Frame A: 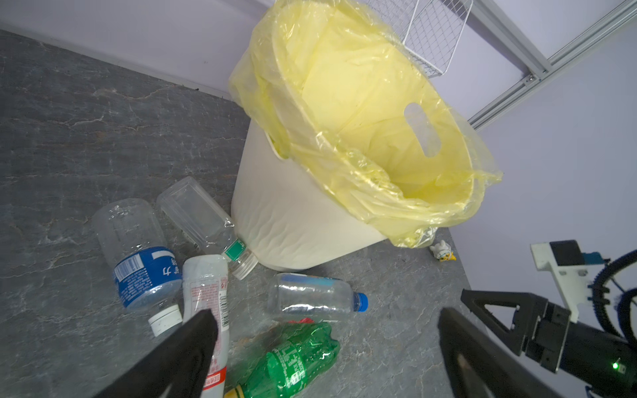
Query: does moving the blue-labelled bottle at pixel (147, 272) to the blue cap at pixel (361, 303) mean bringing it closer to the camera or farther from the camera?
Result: Farther.
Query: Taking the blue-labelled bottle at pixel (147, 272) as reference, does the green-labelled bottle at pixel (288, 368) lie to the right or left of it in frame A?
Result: Right.
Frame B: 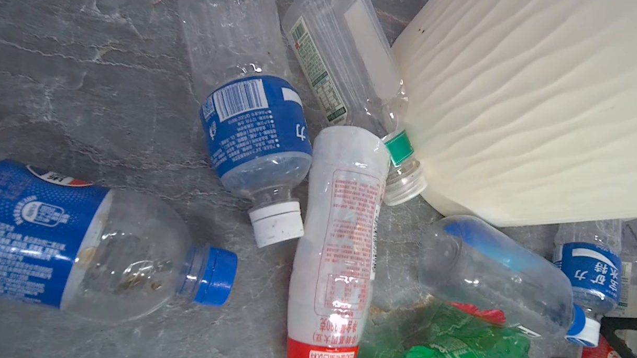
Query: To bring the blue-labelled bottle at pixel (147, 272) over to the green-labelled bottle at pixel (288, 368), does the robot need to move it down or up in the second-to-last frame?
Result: Down.
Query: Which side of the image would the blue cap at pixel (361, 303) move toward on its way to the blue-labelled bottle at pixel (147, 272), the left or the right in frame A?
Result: Left.
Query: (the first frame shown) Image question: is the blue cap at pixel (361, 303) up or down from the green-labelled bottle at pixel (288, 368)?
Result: Up.
